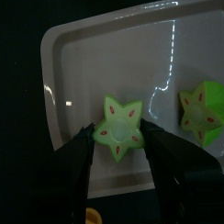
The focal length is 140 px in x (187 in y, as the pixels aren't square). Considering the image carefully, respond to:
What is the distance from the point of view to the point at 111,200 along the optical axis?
0.189 m

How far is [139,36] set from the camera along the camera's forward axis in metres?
0.162

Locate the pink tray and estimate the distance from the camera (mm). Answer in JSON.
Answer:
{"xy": [75, 59], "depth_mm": 167}

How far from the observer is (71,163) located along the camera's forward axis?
8.1 centimetres

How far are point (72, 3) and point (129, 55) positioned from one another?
0.080m

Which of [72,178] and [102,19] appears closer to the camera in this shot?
[72,178]

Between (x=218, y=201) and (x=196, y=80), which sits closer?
(x=218, y=201)

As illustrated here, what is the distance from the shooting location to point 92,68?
16.7 centimetres

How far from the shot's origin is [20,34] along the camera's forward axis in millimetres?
166

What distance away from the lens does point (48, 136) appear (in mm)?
178

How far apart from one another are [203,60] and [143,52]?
68 millimetres

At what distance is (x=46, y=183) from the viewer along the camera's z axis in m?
0.071

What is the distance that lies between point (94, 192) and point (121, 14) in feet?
0.514

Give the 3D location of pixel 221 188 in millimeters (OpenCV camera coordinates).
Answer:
(55, 29, 72)

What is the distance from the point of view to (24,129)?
0.176 meters

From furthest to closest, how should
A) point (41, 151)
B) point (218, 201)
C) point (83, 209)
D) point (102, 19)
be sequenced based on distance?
point (41, 151) > point (102, 19) > point (83, 209) > point (218, 201)

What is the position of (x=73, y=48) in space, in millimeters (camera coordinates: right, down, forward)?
(-44, -54, 166)

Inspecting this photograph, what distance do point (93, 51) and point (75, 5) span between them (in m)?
0.043

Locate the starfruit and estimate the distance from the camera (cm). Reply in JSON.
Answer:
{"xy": [120, 132], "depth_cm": 13.3}
